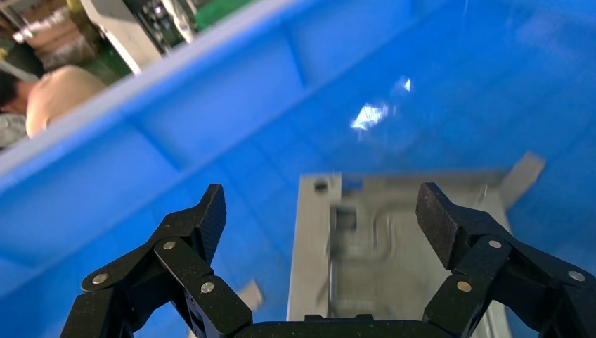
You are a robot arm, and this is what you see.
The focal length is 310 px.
Prompt: Pick the nearer of point [416, 103] and point [474, 190].
Response: point [474, 190]

Prompt: How far is point [124, 190] from me, looking through this camera?
Response: around 29.8 cm

Prompt: Of the two, point [308, 158] and point [273, 265], which one is farther back?
Response: point [308, 158]

Prompt: Point [504, 96] from point [308, 158], distance?
Response: around 19.3 cm

Prompt: Point [124, 190] is how far from point [416, 103]?
Response: around 30.2 cm

Prompt: is point [381, 239] behind point [504, 96] depth-wise
True or false?
Response: false

